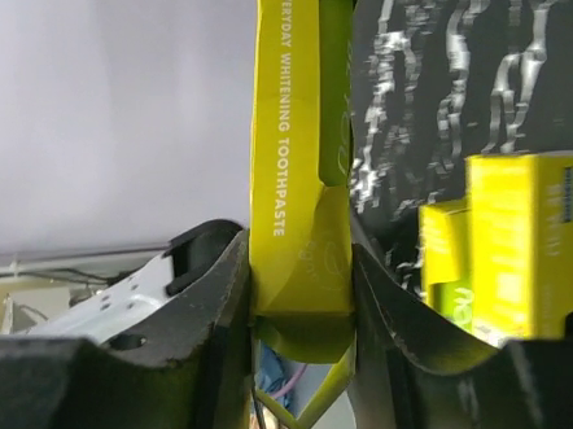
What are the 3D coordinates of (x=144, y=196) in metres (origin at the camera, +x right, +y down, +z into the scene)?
(-0.214, -0.028, 0.778)

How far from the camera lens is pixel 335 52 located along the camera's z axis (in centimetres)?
12.9

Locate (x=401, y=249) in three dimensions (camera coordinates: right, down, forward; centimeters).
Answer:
(8.4, 2.5, 37.0)

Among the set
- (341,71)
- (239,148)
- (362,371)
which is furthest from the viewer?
(239,148)

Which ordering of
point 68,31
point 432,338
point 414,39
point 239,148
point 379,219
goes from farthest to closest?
point 239,148 → point 68,31 → point 379,219 → point 414,39 → point 432,338

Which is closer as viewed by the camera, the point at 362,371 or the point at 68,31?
the point at 362,371

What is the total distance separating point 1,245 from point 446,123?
721 mm

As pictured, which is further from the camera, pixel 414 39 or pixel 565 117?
pixel 414 39

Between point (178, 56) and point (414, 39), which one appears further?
point (178, 56)

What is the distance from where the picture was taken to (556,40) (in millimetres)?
210

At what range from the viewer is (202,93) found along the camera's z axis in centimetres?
68.6

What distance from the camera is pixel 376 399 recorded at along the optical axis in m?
0.078

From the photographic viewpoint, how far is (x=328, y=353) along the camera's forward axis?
0.125m

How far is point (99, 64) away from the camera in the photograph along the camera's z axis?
2.063ft

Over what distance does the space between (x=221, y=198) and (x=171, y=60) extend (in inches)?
9.68

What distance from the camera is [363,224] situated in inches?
17.14

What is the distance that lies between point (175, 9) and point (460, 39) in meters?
0.427

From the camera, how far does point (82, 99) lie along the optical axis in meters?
0.655

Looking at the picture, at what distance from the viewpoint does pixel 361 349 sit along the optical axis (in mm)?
101

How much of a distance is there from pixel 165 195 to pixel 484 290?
0.631 metres

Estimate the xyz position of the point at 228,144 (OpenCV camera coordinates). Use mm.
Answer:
(-85, -103, 749)

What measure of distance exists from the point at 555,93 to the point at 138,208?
67.3 cm

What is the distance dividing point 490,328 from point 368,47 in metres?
0.257
